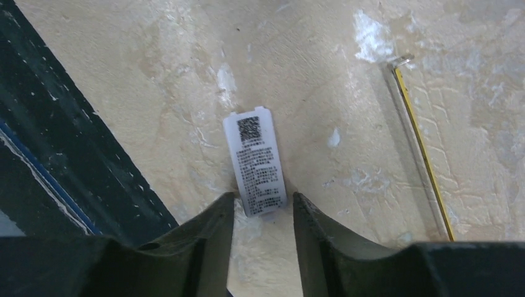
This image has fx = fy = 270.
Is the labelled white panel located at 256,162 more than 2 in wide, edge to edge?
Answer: no
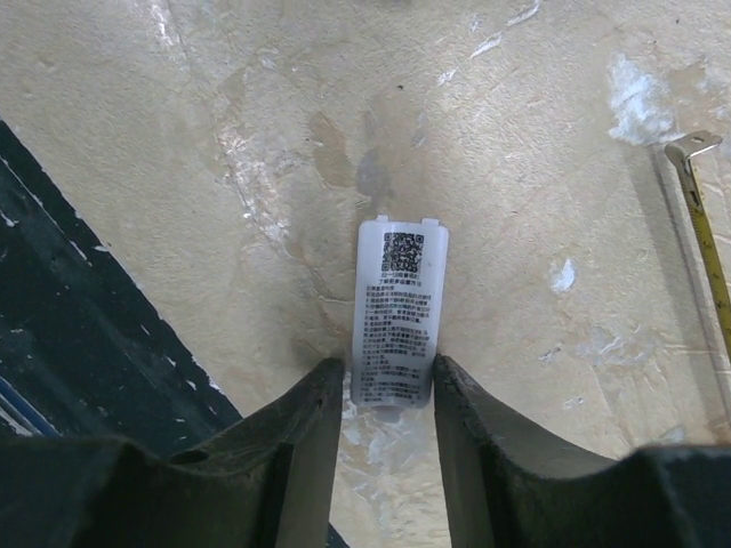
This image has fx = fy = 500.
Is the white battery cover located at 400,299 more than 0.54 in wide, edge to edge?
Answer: yes
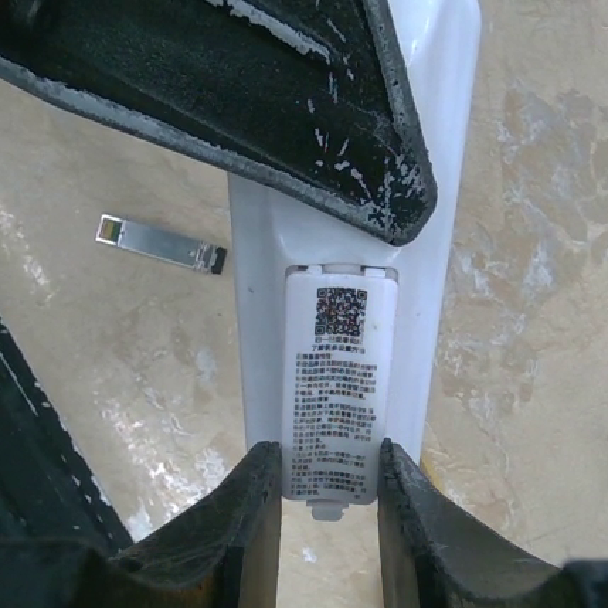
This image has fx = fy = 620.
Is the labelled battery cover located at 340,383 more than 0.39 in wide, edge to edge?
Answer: yes
